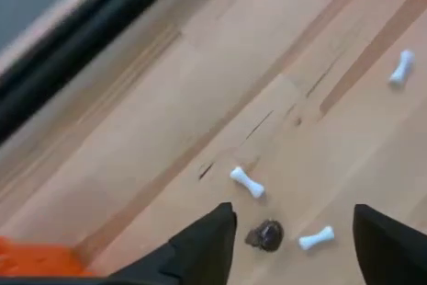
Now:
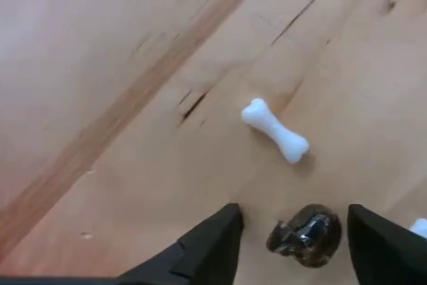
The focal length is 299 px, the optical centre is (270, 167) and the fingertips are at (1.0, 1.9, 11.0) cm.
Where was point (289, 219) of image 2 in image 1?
[257, 227]
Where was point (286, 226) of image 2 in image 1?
[255, 230]
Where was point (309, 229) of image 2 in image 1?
[266, 231]
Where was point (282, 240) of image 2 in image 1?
[253, 237]
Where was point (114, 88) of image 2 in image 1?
[166, 163]
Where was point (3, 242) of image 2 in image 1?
[95, 249]
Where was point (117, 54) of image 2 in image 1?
[169, 146]
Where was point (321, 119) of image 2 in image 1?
[270, 175]
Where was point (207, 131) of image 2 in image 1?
[212, 183]
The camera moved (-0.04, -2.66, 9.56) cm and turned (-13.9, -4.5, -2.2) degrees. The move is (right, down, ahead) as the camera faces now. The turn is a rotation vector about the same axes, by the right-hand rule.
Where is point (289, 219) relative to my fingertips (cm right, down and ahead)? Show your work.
In image 1: (257, 227)
Lens distortion: small
Corrected for the turn = (257, 227) rotated by (13.9, 4.5, 2.2) degrees = (280, 154)
Disparity in y = 154 - 219 = -65 px
Pixels from centre = 154 - 167 = -13 px
Depth = (focal length * move down - pixels from centre * move ahead) / disparity = (299 * (-2.66) - (-13) * 9.56) / (-65) = (-795.34 - (-124.28)) / (-65) = -671.06 / (-65) = 10.3 cm
Right of the camera = (x - centre x) * depth / focal length = (289 - 270) * 10.3 / 299 = 0.7 cm
Down from the camera = (y - centre y) * depth / focal length = (219 - 167) * 10.3 / 299 = 1.8 cm
From the fingertips = (right, down, depth) - fingertips = (0.7, 1.8, 10.3) - (1.0, 1.9, 11.0) = (-0.3, -0.1, -0.7) cm
Would the fingertips close on that exact spot? yes
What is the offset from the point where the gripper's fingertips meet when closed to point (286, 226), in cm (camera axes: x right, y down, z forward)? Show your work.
In image 1: (255, 230)
Lens distortion: small
Corrected for the turn = (255, 230) rotated by (13.9, 4.5, 2.2) degrees = (278, 156)
Disparity in y = 156 - 226 = -70 px
Pixels from centre = 156 - 167 = -11 px
Depth = (focal length * move down - pixels from centre * move ahead) / disparity = (299 * (-2.66) - (-11) * 9.56) / (-70) = (-795.34 - (-105.16)) / (-70) = -690.18 / (-70) = 9.9 cm
Right of the camera = (x - centre x) * depth / focal length = (286 - 270) * 9.9 / 299 = 0.5 cm
Down from the camera = (y - centre y) * depth / focal length = (226 - 167) * 9.9 / 299 = 2.0 cm
From the fingertips = (right, down, depth) - fingertips = (0.5, 2.0, 9.9) - (1.0, 1.9, 11.0) = (-0.5, 0.1, -1.1) cm
Would the fingertips close on that exact spot? yes
